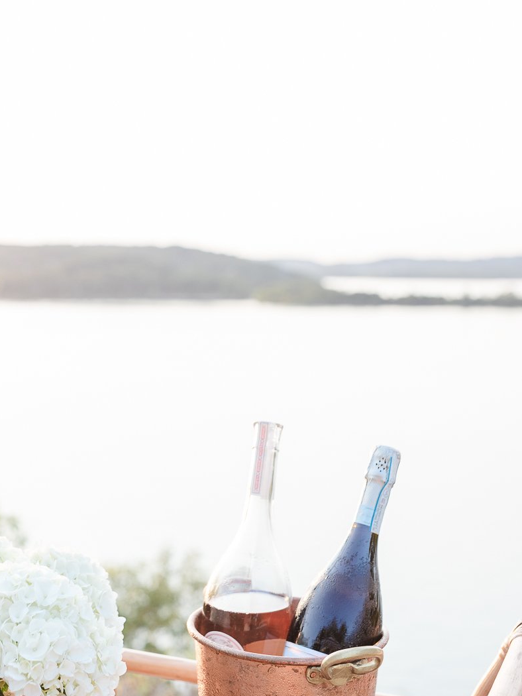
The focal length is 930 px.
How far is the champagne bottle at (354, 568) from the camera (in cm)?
88.6
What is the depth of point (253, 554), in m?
0.908
